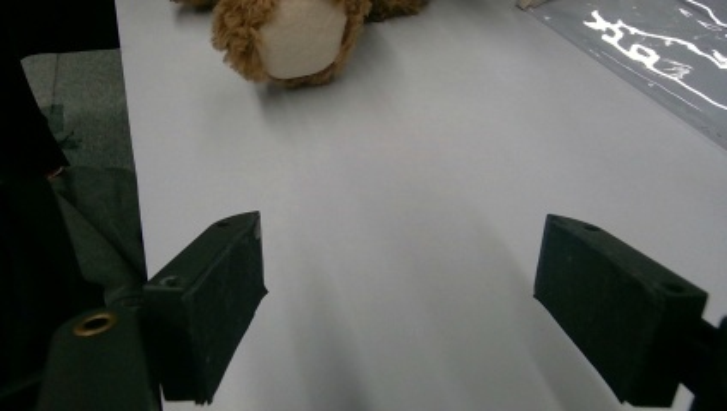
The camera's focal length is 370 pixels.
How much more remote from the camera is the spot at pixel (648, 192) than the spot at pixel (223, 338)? approximately 10.4 cm
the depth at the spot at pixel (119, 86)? approximately 125.8 cm
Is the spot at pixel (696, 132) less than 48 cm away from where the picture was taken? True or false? true
